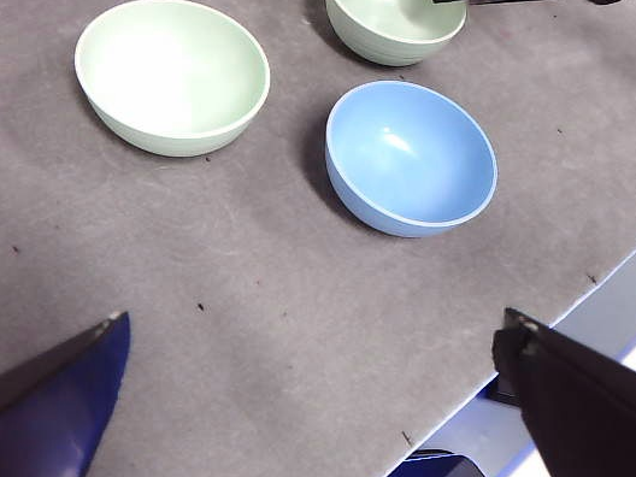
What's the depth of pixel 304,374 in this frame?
36.7 centimetres
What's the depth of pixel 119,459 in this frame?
8.3 centimetres
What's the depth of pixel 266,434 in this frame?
34.4 centimetres
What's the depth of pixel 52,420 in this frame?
8.1 centimetres
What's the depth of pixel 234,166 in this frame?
43.4 centimetres
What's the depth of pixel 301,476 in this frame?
33.7 centimetres
